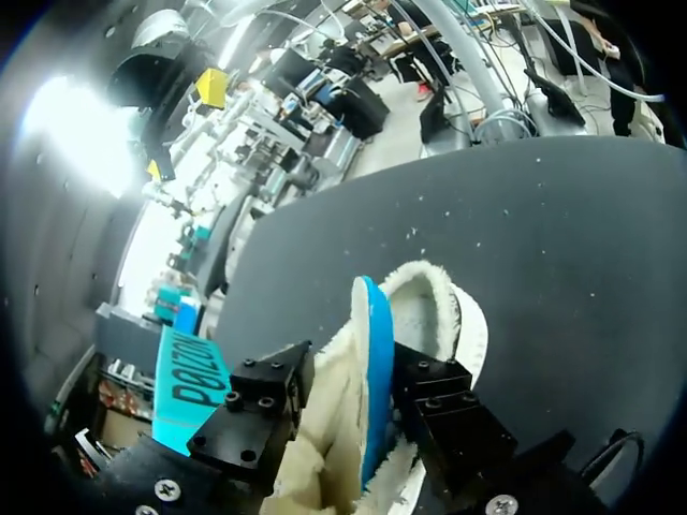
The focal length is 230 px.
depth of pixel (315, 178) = 219 cm
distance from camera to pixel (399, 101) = 196 cm
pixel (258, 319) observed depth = 36 cm
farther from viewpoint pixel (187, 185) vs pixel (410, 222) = Pixel (187, 185)
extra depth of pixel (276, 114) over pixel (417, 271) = 171 cm
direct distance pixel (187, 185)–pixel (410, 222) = 214 cm
